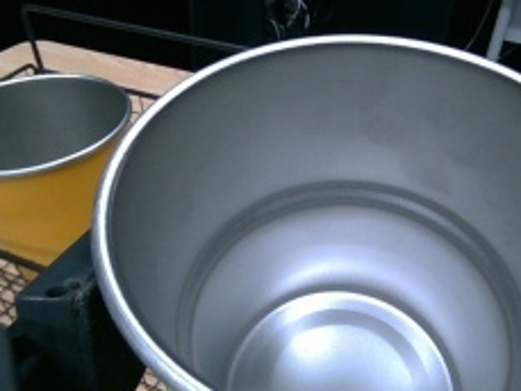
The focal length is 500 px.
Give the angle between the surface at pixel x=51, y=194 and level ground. ~78°
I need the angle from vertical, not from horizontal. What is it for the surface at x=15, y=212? ~7°
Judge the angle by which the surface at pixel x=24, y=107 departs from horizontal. ~81°
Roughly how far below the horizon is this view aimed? ~39°
